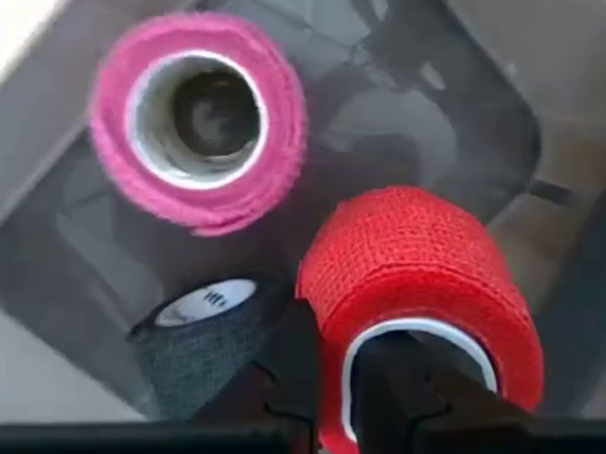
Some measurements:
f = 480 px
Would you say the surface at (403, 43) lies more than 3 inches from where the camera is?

Yes.

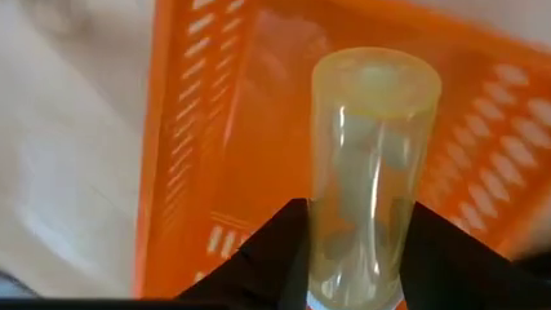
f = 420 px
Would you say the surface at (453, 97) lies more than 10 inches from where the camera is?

No.

